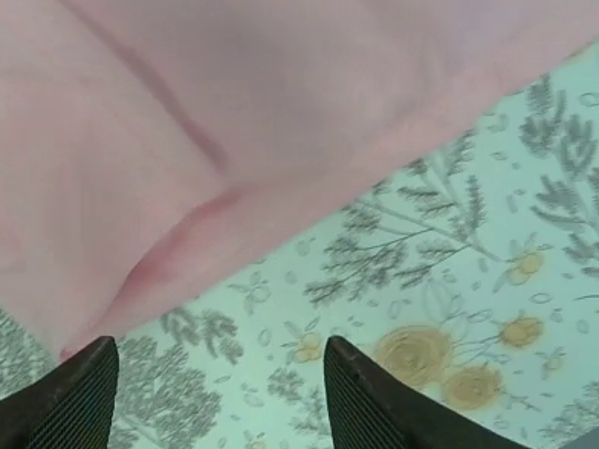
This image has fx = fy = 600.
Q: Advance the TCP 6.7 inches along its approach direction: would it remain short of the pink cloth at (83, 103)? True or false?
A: false
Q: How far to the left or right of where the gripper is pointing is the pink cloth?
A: 2.1 inches left.
